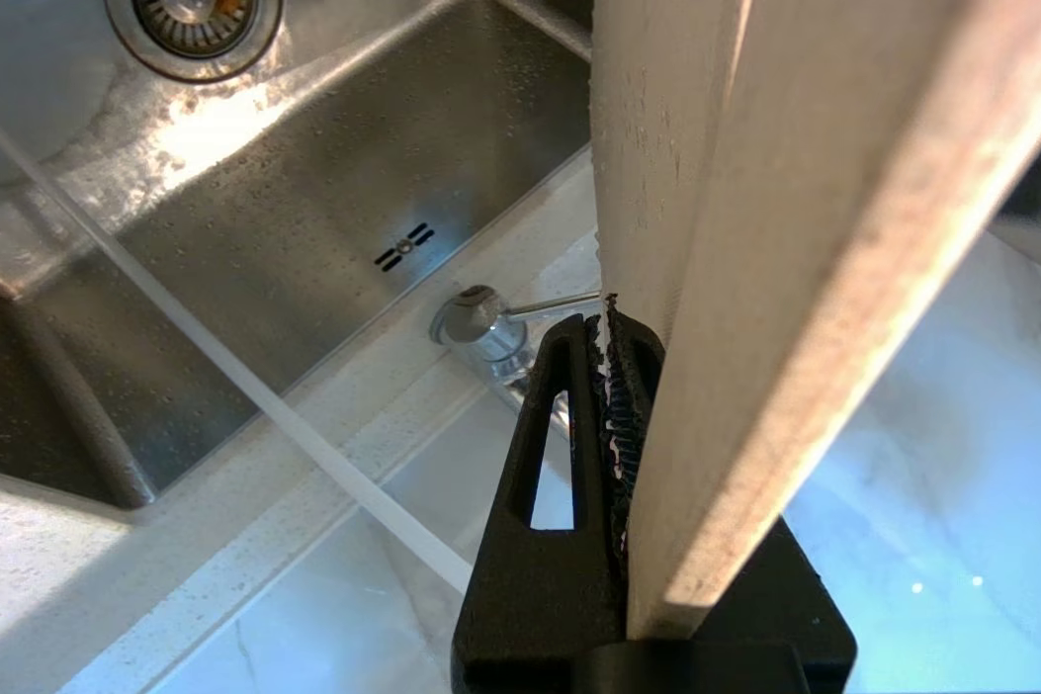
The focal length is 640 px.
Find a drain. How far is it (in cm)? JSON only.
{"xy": [196, 38], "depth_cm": 44.2}
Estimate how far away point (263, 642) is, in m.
0.466
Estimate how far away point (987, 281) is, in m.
0.573
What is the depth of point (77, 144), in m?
0.431
